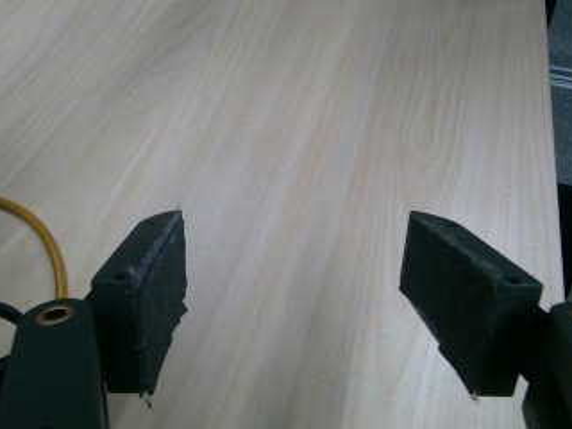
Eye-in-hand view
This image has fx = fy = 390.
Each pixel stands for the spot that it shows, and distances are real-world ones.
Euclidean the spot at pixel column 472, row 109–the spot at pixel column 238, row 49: 161 millimetres
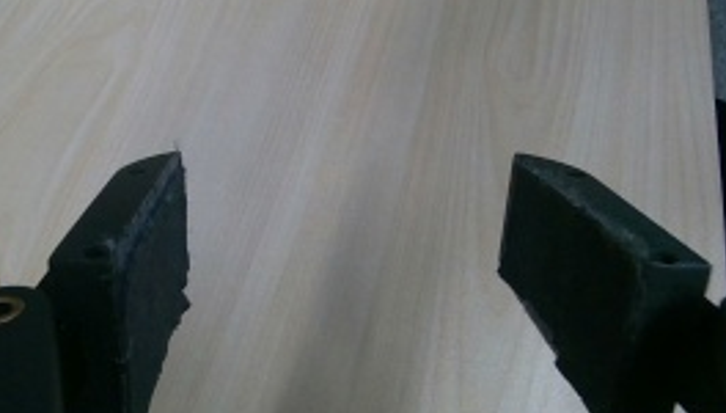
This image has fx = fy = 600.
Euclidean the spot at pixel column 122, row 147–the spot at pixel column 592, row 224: 178 millimetres
